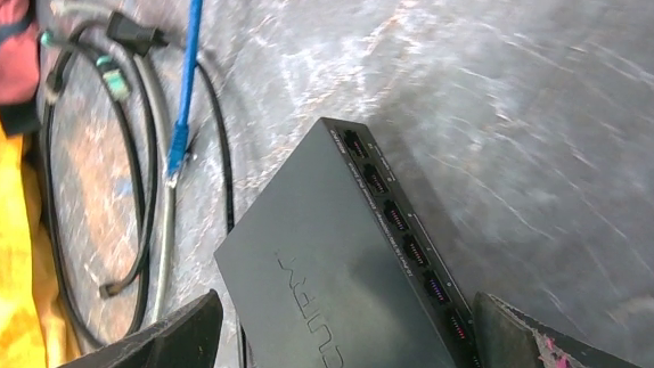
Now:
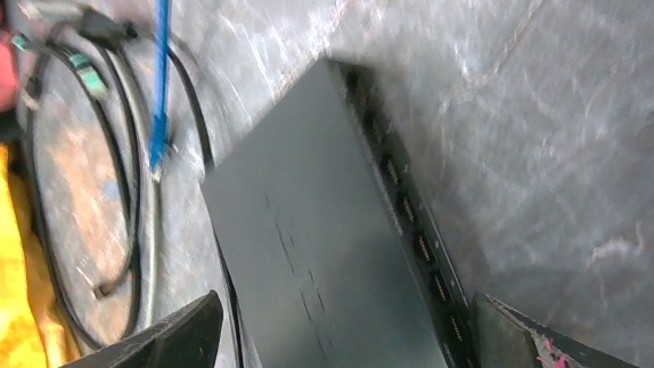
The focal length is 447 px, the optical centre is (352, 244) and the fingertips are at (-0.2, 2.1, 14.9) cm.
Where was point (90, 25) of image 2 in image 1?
[119, 28]
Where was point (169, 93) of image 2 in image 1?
[192, 103]
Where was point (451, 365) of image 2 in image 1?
out of view
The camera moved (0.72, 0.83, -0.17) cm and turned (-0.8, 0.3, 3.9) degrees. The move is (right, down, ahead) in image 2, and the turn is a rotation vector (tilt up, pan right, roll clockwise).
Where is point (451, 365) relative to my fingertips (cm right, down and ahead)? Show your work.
In image 1: out of view, so can't triangulate
Depth by eye ≈ 14.1 cm
Right of the camera = (x − centre x) × depth / focal length = (451 − 352) × 14.1 / 447 = 3.1 cm
Down from the camera = (y − centre y) × depth / focal length = (365 − 244) × 14.1 / 447 = 3.8 cm
From the fingertips = (right, down, depth) − fingertips = (3.1, 3.8, 14.1) − (-0.2, 2.1, 14.9) = (3.3, 1.7, -0.8) cm
Would closing now pinch that exact spot? maybe
